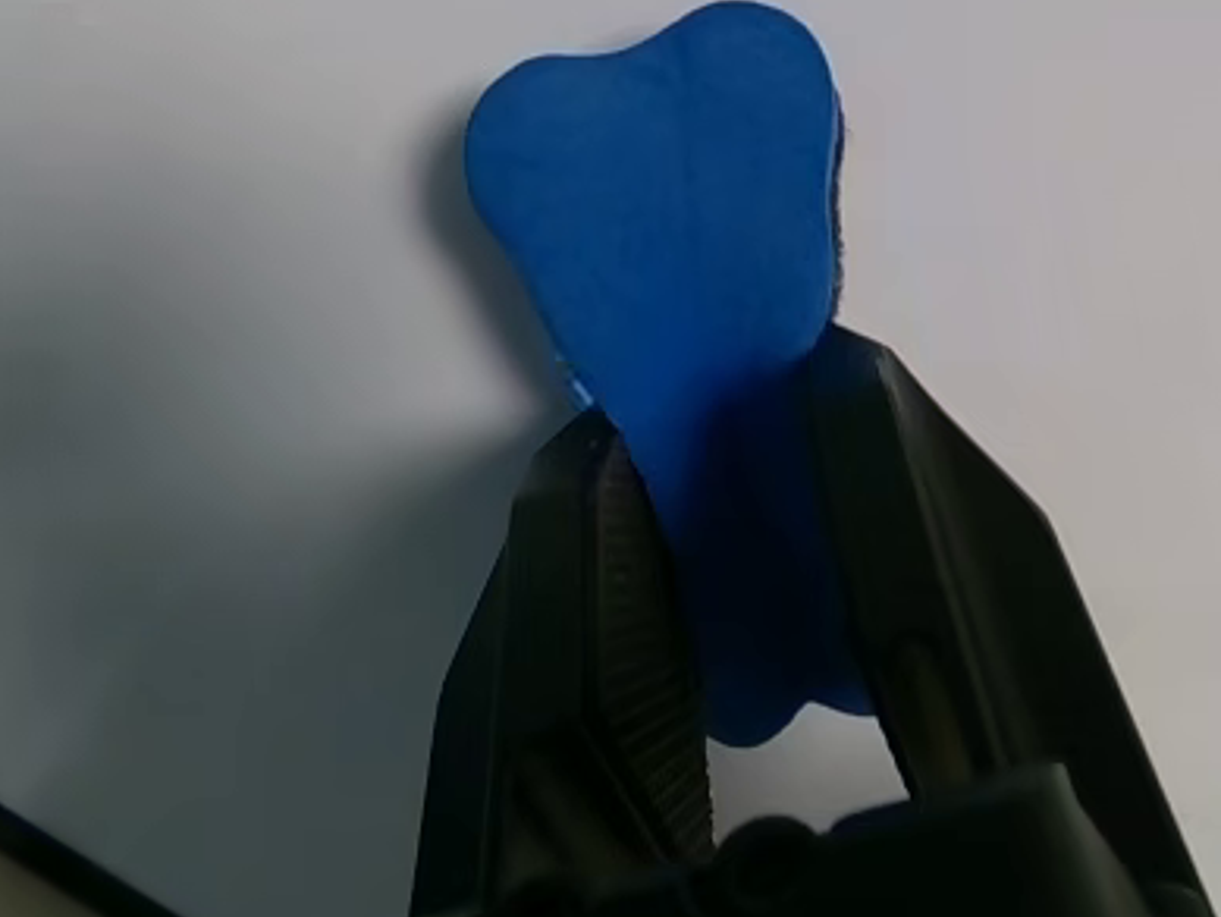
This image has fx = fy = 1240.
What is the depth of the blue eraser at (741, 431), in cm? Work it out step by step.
True size ≈ 7.3 cm
Edges: (623, 48), (826, 705)
Size in pixels = √((826 - 623)² + (705 - 48)²) = 688 px
Depth = focal length · true size / size in pixels = 1240 · 7.3 / 688 = 13.2 cm
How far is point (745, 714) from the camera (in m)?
0.132
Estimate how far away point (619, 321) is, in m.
0.129
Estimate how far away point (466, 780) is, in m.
0.091
